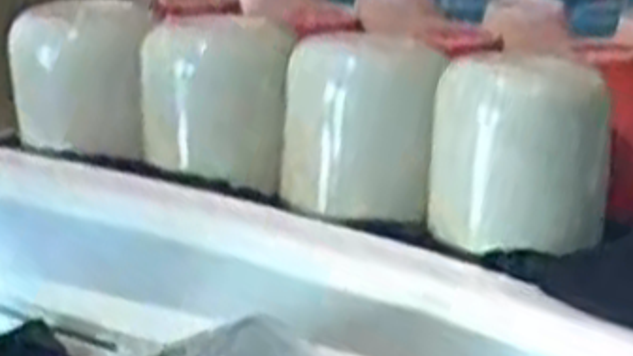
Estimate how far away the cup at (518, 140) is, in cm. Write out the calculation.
Edge pixels: (515, 53), (515, 250)
Physical size: about 9.6 cm
Apparent size = 250 - 53 = 197 px
Focal length: about 1400 px
Distance = focal length * physical size / apparent size = 1400 * 9.6 / 197 = 68.2 cm
